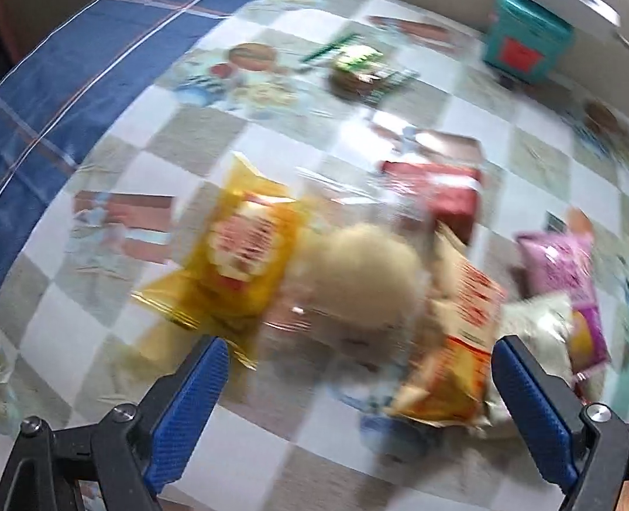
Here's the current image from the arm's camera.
range to pixel (525, 90): 30 cm
pixel (106, 301) observed depth: 21 cm
pixel (219, 17) camera distance: 32 cm
pixel (444, 112) observed depth: 28 cm
3D distance between pixel (106, 301) and pixel (219, 17): 31 cm
